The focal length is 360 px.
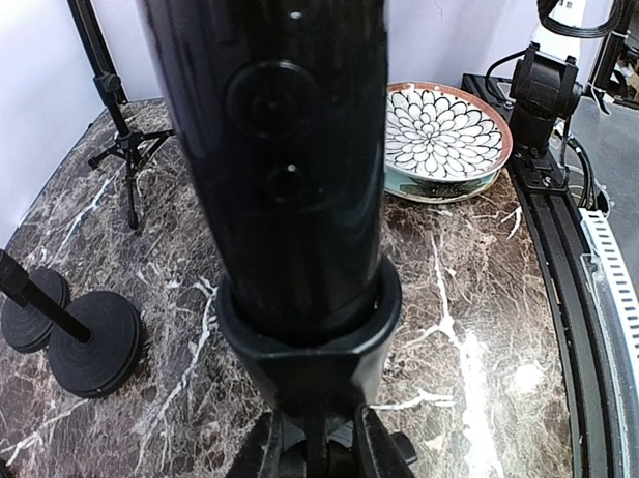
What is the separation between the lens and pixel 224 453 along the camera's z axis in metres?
0.238

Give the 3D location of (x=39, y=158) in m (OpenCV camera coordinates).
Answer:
(-0.481, -0.138, 0.470)

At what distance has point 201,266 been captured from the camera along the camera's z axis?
0.351m

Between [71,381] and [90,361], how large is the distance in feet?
0.097

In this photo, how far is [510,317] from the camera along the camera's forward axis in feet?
0.961

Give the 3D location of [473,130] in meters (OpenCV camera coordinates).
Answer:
(0.205, -0.143, 0.428)

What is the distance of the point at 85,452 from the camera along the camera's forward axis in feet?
0.753

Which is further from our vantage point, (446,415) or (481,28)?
(481,28)

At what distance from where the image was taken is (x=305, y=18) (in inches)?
1.29

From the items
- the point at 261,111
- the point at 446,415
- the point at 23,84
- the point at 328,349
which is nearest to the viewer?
the point at 261,111

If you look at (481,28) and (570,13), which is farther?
(481,28)

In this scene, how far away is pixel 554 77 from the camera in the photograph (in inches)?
12.47

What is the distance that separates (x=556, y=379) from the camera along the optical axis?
9.86 inches

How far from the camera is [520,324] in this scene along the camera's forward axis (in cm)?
28.8

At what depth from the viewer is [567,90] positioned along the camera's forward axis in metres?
0.314

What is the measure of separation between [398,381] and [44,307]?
0.301 m

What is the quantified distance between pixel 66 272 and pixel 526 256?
52.6 centimetres

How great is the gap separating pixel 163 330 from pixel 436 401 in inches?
9.91

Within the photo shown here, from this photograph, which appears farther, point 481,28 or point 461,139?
point 481,28

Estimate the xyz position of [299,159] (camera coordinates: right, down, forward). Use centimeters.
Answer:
(-0.2, -1.0, 4.3)

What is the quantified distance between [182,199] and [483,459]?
418 mm

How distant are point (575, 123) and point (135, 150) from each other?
27.27 inches

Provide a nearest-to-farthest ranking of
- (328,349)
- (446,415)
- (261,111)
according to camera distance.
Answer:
(261,111) < (328,349) < (446,415)
